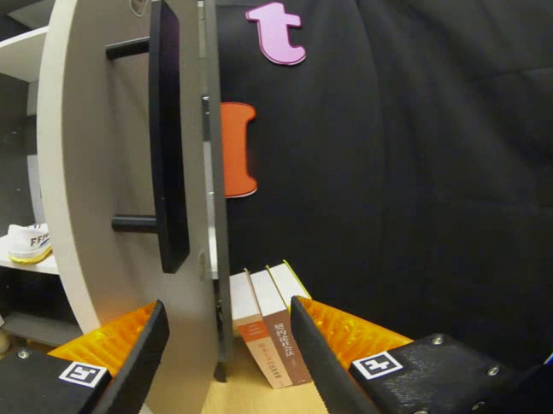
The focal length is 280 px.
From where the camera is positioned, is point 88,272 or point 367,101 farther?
point 367,101

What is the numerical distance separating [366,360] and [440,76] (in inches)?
39.06

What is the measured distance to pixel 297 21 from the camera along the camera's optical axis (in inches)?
30.29

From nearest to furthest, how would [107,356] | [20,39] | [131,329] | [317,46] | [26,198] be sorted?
[107,356], [131,329], [20,39], [26,198], [317,46]

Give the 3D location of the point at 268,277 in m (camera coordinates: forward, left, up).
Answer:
(0.544, 0.011, -0.165)

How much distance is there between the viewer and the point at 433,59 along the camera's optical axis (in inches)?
27.70

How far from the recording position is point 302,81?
2.684ft

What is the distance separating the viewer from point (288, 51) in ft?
2.620

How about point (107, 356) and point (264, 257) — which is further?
point (264, 257)

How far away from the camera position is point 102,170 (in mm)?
116

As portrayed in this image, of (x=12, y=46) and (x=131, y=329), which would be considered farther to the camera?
(x=12, y=46)

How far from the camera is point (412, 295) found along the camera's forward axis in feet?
3.019

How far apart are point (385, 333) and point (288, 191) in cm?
80.3

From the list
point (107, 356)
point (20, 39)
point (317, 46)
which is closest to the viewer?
point (107, 356)

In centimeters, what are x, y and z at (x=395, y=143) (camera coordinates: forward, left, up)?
(85.9, -42.1, 22.9)

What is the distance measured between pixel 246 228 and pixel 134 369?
0.846m

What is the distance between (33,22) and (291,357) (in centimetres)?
109.5

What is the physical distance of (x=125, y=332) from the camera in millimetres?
101

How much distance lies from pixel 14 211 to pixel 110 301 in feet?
2.063

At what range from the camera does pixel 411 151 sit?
846mm

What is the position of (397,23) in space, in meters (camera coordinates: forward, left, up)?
(0.734, -0.519, 0.744)

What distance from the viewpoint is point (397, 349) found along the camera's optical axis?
8.4 centimetres

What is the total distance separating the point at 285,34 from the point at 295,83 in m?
0.221
